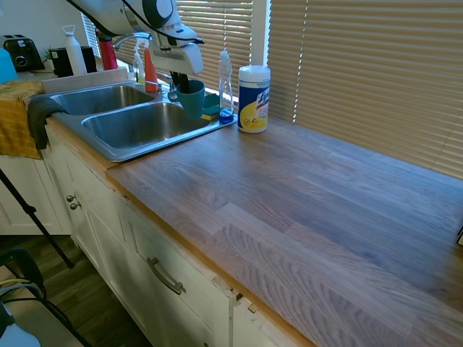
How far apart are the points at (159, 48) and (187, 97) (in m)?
0.155
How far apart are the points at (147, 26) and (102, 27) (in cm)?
11.2
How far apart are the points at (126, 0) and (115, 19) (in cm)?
5.1
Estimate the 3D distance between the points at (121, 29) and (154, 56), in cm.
18.5
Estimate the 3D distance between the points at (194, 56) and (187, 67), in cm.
4.1
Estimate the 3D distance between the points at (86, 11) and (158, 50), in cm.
23.0
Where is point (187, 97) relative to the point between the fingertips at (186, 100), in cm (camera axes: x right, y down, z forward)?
0.6, -0.6, -1.3
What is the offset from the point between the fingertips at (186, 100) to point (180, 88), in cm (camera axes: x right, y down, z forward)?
-1.2, -2.6, -3.3
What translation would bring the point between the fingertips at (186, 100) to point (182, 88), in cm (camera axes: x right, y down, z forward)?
-0.4, -2.4, -4.1
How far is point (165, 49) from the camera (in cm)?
76.3
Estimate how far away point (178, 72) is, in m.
0.815
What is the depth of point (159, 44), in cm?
74.7
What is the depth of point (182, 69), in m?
0.778
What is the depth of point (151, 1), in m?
0.606
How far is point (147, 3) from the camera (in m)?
0.604
